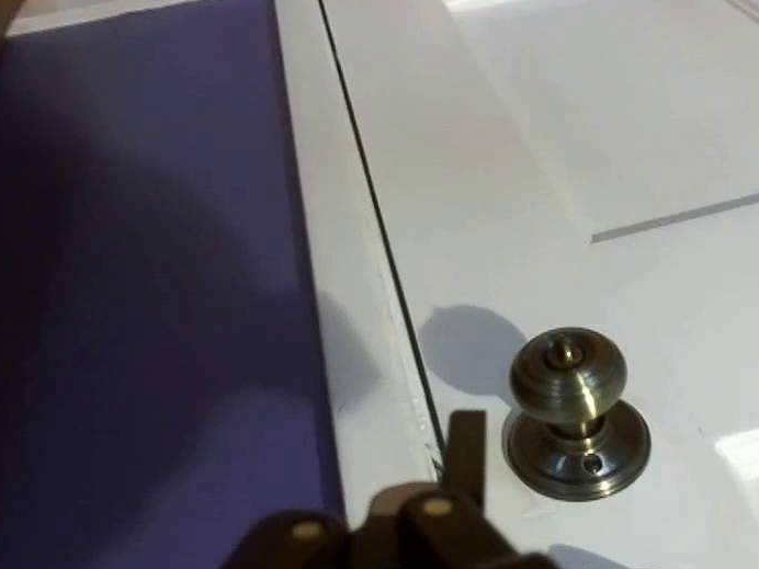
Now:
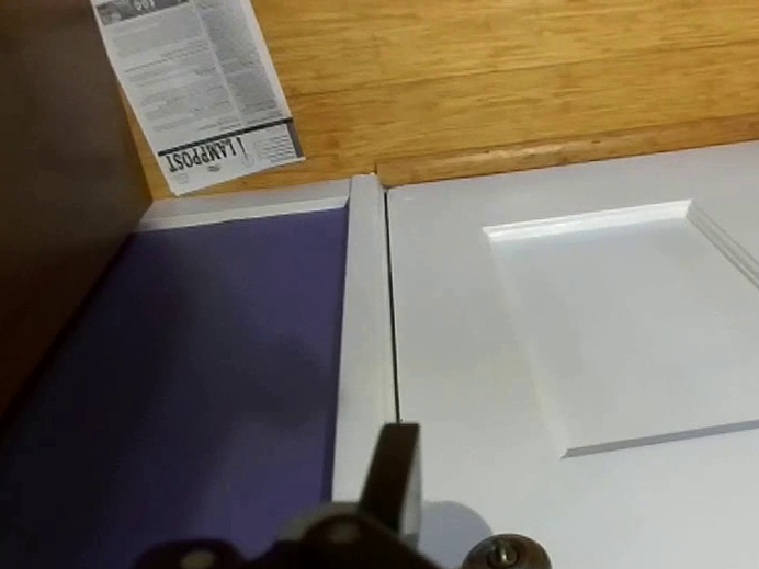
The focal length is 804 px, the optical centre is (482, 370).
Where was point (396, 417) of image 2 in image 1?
[378, 220]
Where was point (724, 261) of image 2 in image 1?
[732, 11]
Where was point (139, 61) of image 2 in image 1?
out of view
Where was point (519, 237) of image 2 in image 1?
[487, 4]
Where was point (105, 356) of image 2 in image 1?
[2, 183]
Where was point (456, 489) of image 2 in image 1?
[472, 293]
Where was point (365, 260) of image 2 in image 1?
[304, 44]
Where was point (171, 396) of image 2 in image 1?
[94, 220]
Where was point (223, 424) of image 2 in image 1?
[165, 247]
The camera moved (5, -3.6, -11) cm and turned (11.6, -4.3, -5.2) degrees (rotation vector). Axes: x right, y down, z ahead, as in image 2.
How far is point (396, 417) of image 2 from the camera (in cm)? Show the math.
In image 1: (378, 220)
Lens distortion: small
With the camera's turn undone = (378, 220) rotated by (-11.6, 4.3, 5.2) degrees = (447, 379)
Disparity in x = 447 - 396 = 51 px
Pixels from centre = 447 - 482 = -35 px
Depth = (focal length · move right - pixels from centre · move ahead) / disparity = (804 · 5 - (-35) · (-11)) / 51 = (4020 - 385) / 51 = 3635 / 51 = 71.3 cm
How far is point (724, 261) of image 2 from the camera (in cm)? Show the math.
In image 1: (732, 11)
Lens distortion: small
With the camera's turn undone = (732, 11) rotated by (-11.6, 4.3, 5.2) degrees = (805, 211)
Disparity in x = 805 - 724 = 81 px
Pixels from centre = 805 - 482 = 323 px
Depth = (focal length · move right - pixels from centre · move ahead) / disparity = (804 · 5 - 323 · (-11)) / 81 = (4020 - (-3553)) / 81 = 7573 / 81 = 93.5 cm
